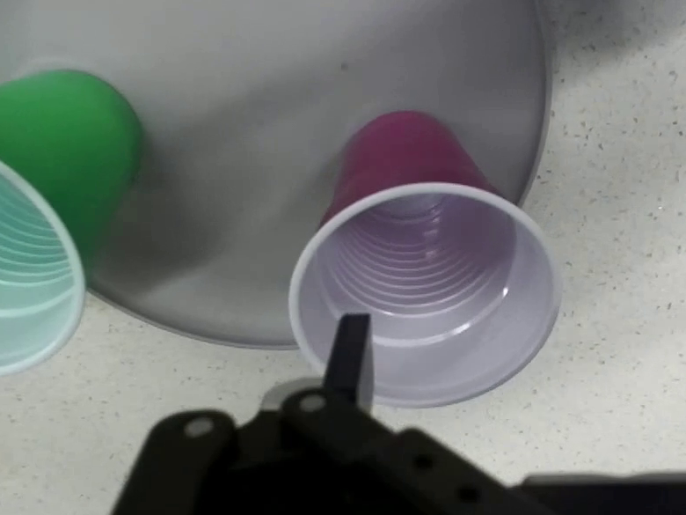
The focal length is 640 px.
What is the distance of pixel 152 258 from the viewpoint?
350 mm

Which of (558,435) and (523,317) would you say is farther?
(558,435)

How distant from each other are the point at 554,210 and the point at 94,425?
308mm

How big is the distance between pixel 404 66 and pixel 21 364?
192 mm

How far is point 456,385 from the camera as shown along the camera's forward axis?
23.7 centimetres

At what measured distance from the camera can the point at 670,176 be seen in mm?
313

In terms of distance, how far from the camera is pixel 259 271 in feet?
1.15

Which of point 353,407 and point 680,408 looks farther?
point 680,408

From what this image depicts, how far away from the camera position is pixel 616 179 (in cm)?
31.6

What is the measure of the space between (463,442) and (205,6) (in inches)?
11.70

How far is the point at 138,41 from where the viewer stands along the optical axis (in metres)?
0.29

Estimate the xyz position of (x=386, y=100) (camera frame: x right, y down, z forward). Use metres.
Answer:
(0.021, -0.073, 0.299)

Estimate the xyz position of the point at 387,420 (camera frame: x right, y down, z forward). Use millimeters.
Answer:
(29, 104, 407)

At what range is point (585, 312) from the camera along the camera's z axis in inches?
14.14

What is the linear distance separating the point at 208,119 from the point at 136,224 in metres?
0.07

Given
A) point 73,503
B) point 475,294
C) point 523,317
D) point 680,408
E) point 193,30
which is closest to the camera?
point 523,317

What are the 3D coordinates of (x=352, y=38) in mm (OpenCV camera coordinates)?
(5, -97, 287)

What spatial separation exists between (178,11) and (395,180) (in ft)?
0.48

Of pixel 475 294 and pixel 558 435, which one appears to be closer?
pixel 475 294

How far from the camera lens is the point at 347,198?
20.9 centimetres

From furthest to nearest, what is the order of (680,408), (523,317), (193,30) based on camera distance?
(680,408) > (193,30) > (523,317)

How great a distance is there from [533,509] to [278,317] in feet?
0.95

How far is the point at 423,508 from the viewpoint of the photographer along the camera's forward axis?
0.264ft
